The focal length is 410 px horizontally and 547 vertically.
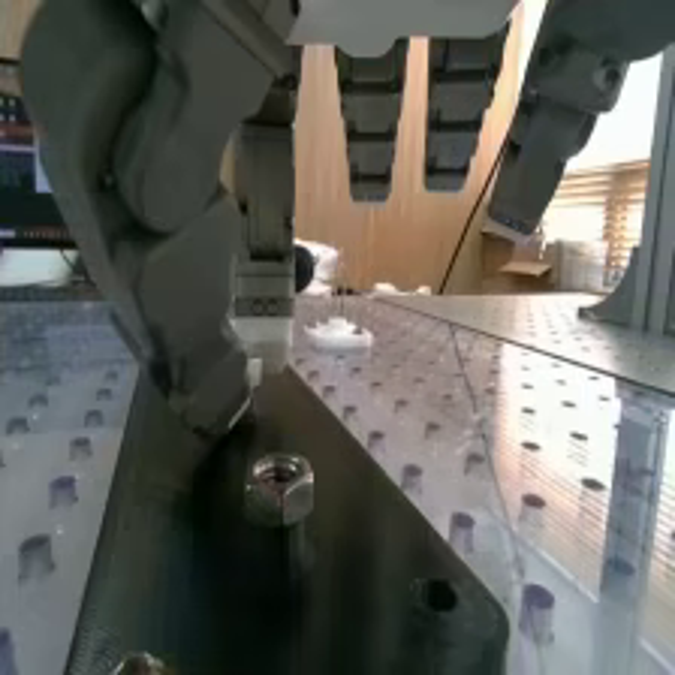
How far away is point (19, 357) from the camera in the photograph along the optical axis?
23.5cm

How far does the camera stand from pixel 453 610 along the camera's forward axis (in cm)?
7.4

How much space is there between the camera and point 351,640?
0.221ft

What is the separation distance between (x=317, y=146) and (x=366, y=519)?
2721mm

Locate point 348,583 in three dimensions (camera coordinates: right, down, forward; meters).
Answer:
(0.001, 0.035, 0.078)

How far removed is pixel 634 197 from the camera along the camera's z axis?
2495mm

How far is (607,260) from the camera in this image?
262.7cm

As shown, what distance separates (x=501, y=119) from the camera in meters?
3.133

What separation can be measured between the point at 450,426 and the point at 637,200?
2.958 metres

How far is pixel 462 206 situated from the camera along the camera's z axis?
324.7 centimetres

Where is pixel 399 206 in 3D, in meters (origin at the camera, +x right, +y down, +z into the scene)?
(0.415, -0.706, 2.985)

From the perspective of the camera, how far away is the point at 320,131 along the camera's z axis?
2642mm

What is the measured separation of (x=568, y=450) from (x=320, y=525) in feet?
0.341

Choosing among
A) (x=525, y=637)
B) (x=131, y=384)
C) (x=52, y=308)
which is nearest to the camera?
(x=525, y=637)

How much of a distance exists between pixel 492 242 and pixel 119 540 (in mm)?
3524

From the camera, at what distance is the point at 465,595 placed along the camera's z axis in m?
0.077

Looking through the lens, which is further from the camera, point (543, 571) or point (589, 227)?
point (589, 227)

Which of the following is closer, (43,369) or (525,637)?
(525,637)

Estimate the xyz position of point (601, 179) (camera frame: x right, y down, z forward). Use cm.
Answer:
(171.8, -78.3, 271.2)

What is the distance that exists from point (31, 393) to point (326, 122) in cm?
269.2

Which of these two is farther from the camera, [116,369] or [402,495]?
[116,369]

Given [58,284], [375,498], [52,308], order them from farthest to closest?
[58,284] → [52,308] → [375,498]

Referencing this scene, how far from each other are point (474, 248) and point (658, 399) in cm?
333.3
